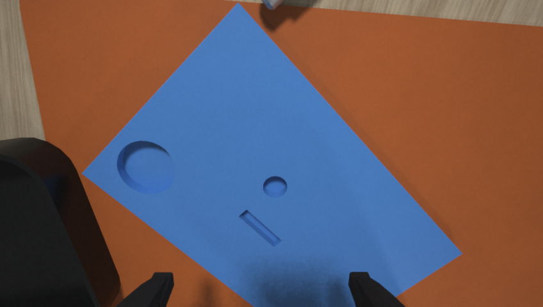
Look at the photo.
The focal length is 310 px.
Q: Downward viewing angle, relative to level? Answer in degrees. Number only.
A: 69
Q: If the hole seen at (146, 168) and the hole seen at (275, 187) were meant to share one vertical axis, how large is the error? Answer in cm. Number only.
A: 7
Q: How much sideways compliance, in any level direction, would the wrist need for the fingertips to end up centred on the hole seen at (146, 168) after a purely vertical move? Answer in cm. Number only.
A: 7
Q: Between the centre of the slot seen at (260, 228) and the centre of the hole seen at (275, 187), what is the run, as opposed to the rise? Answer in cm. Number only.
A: 3
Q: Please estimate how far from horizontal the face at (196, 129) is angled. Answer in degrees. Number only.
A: 0
